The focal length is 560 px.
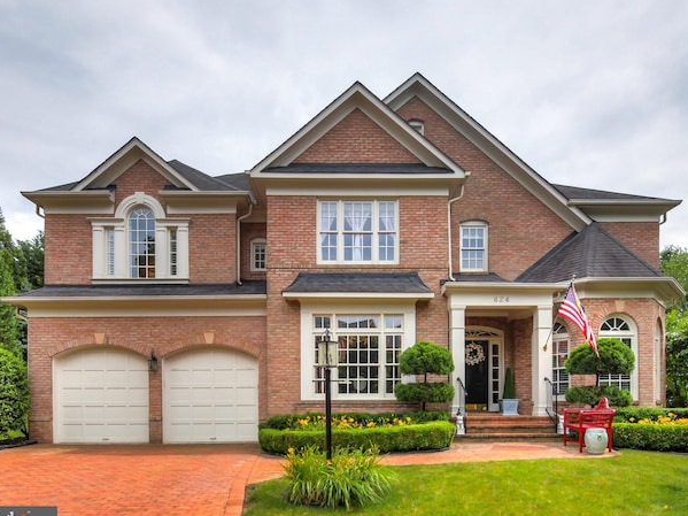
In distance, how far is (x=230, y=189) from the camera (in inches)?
642

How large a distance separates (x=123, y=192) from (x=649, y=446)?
49.1ft

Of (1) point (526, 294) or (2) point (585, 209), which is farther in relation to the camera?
(2) point (585, 209)

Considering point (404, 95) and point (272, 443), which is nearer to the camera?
point (272, 443)

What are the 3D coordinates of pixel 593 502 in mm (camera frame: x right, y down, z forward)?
(3721, 3654, 8345)

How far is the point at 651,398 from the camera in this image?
568 inches

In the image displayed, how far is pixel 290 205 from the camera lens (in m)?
14.8

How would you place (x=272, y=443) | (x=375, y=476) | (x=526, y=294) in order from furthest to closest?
(x=526, y=294) > (x=272, y=443) > (x=375, y=476)

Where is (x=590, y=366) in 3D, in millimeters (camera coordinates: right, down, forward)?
(5651, 2472, 12801)

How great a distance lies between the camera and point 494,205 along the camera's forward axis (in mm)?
17629

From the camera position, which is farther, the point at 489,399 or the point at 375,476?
the point at 489,399

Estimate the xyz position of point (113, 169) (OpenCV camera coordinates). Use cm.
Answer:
(-675, -258, 1614)

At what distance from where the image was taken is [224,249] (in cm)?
1617

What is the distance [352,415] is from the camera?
13368mm

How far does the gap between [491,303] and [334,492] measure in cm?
794

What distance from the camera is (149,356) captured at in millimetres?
14989

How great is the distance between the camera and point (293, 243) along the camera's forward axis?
1471 centimetres

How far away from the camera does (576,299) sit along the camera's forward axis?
12.8 metres

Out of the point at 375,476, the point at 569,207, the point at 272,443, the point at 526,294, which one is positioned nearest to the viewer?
the point at 375,476

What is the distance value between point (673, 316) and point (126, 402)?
21.4 m

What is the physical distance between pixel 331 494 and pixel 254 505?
123cm

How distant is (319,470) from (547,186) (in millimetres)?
12486

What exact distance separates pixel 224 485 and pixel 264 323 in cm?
601
